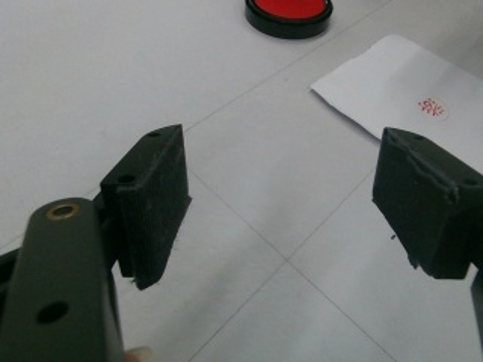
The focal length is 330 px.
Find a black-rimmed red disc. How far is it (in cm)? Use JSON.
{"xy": [289, 18], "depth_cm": 24.1}
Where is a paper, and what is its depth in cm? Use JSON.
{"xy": [399, 88], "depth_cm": 22.5}
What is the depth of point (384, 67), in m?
0.24
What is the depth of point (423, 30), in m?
0.27
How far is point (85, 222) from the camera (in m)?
0.07
